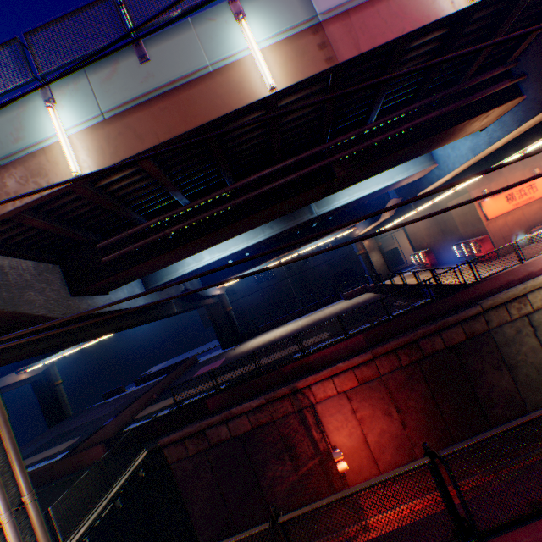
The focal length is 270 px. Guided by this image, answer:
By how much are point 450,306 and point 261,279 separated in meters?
35.7

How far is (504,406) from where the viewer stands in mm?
13742

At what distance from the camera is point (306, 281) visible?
4938 cm

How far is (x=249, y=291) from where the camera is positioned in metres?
47.4

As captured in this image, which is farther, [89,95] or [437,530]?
[89,95]

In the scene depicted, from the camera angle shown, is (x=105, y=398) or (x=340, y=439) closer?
(x=340, y=439)

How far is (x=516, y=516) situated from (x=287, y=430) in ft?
39.5

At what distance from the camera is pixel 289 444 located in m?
14.1

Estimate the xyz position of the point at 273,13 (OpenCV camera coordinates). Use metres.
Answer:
(0.05, -6.12, 6.43)

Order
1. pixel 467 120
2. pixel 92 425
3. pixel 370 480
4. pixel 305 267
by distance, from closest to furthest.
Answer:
1. pixel 370 480
2. pixel 467 120
3. pixel 92 425
4. pixel 305 267

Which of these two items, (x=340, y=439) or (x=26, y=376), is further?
(x=26, y=376)

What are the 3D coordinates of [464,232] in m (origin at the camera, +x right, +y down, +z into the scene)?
(17.52, -3.49, 24.53)

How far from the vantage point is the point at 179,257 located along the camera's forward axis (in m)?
11.3

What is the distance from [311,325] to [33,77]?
985 inches

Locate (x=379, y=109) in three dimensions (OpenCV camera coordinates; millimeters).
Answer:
(3780, -5604, 9414)

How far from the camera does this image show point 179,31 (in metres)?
6.51

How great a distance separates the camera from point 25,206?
657 centimetres

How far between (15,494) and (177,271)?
1032cm

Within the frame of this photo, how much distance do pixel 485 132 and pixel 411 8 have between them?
7721mm

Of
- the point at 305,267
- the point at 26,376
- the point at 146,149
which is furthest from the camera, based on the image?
the point at 305,267

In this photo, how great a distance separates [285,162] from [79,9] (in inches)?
252

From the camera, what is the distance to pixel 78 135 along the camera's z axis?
21.4 ft

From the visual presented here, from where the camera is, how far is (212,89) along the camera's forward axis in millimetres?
6445
